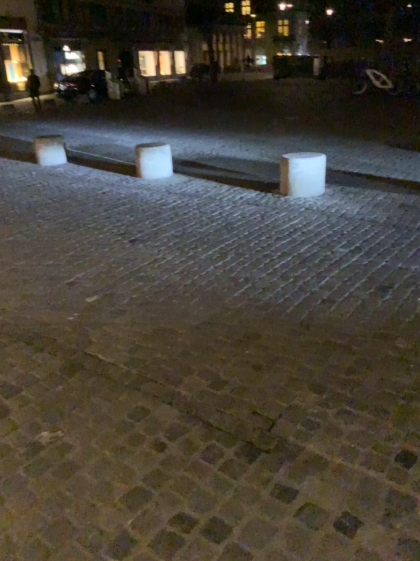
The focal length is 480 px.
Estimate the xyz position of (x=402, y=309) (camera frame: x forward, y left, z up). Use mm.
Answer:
(2862, -1145, -172)

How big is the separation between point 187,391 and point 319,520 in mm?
861

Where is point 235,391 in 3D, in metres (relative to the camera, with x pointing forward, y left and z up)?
(2.27, -0.12, -0.52)

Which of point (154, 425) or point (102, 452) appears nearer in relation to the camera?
point (102, 452)

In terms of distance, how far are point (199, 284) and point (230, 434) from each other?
4.73 feet

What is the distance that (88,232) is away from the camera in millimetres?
4447

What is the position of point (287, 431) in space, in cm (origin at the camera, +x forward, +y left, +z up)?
(202, -32, -63)

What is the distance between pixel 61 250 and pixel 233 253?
146 cm

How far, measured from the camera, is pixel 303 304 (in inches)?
117

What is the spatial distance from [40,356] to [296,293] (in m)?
1.60

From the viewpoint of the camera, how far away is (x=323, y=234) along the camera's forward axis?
4163mm

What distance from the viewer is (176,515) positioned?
1.65 m

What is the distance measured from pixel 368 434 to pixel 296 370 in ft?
1.64

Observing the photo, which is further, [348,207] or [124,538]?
[348,207]

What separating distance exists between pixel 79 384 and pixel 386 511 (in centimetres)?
146

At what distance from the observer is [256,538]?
1560mm

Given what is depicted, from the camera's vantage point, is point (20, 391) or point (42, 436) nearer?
point (42, 436)

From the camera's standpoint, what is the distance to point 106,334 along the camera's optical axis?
2784mm

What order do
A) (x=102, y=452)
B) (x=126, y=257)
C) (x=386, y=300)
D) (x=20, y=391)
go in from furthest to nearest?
(x=126, y=257), (x=386, y=300), (x=20, y=391), (x=102, y=452)

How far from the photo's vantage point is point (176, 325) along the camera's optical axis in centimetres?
283

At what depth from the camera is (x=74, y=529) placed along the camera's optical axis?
1.61 metres

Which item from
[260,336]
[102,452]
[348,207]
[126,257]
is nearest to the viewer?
[102,452]

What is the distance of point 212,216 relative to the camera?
4.77m
